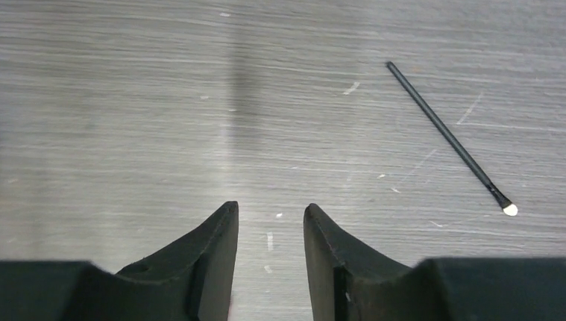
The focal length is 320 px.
How far does the spot at (x=85, y=116) lie from the point of view of this shot (m)? Return JSON.
=> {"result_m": 0.231}
Of the spot at (x=184, y=75) and the spot at (x=485, y=197), which one is farther from the camera? Return JSON.
=> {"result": "spot at (x=485, y=197)"}
Estimate depth: the spot at (x=229, y=181). Report lengths in m. Return JSON.
=> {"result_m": 0.250}
How much distance separates the camera from the spot at (x=504, y=3) (m)? Return JSON.
=> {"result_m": 0.226}
Let me know the depth of the spot at (x=137, y=145). Report lengths in m. Return JSON.
=> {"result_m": 0.239}
Tell me the distance between the camera and the spot at (x=146, y=262). Report lengths in m. Return JSON.
=> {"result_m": 0.078}
Based on this photo, what's the distance between the spot at (x=229, y=181) and the spot at (x=184, y=75) (m)? Return JSON.
=> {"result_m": 0.084}
